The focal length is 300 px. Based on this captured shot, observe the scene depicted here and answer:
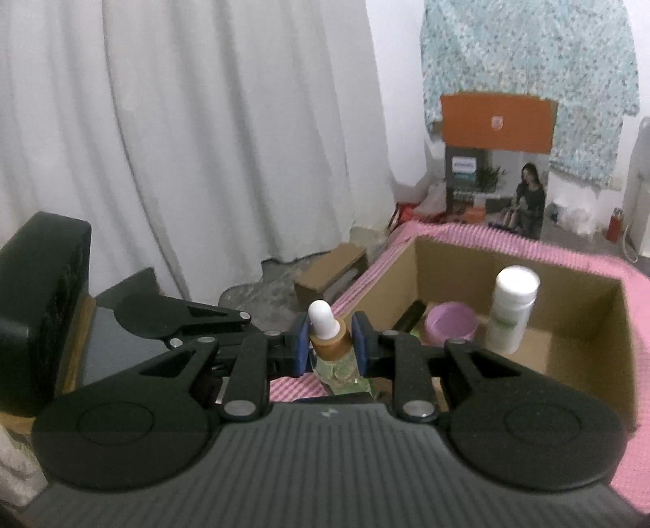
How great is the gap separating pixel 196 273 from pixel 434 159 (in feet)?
5.230

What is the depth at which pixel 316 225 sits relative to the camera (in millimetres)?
1535

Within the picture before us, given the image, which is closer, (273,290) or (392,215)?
(273,290)

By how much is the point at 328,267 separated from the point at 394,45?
1.233m

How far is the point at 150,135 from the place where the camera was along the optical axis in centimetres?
88.8

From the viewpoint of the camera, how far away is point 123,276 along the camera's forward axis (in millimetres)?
925

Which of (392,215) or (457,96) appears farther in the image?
(392,215)

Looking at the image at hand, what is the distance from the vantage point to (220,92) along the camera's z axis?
1045 millimetres

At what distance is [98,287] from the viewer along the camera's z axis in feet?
2.804

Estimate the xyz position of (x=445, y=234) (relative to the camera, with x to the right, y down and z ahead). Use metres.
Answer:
(0.237, -0.032, 0.586)

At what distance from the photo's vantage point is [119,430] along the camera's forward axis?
0.042 metres

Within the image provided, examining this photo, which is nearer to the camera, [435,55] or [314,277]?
[314,277]

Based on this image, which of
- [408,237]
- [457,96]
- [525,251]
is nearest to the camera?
[525,251]

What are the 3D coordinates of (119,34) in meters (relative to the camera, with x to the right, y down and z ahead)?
(-0.726, -0.748, 0.654)

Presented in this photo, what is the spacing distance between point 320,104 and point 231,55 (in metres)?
0.516

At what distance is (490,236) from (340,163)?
45.31 inches

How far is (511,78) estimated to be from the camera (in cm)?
130.9

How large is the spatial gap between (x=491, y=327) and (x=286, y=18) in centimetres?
146.4

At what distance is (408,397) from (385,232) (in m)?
1.643

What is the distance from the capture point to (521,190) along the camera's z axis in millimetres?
1036

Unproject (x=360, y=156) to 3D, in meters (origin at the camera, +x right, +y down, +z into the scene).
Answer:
(0.167, -0.499, 1.579)

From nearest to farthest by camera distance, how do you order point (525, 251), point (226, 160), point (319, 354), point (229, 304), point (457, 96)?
point (319, 354) < point (525, 251) < point (457, 96) < point (226, 160) < point (229, 304)

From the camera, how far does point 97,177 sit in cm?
77.8
